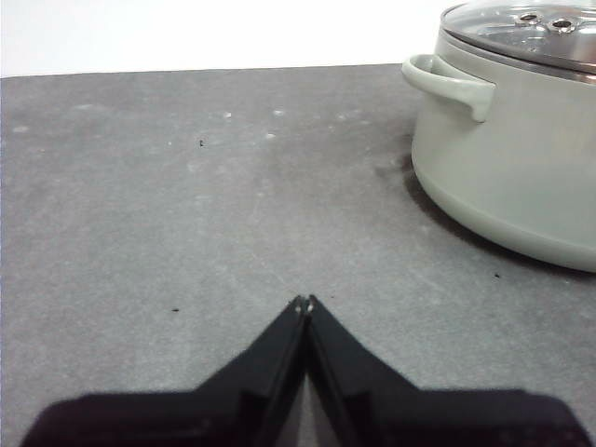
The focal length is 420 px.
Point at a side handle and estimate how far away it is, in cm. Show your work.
Location: (453, 88)
Endpoints: (404, 62), (489, 105)
Size in pixels = sqrt((489 - 404)**2 + (105 - 62)**2) = 95 px
True size ~ 6.6 cm
Depth = focal length * true size / size in pixels = 420 * 6.6 / 95 = 29.2 cm
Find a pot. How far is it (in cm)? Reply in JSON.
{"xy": [504, 144], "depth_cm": 27.2}
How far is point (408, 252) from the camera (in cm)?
32.5
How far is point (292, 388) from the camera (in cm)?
10.0
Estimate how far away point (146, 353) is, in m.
0.25
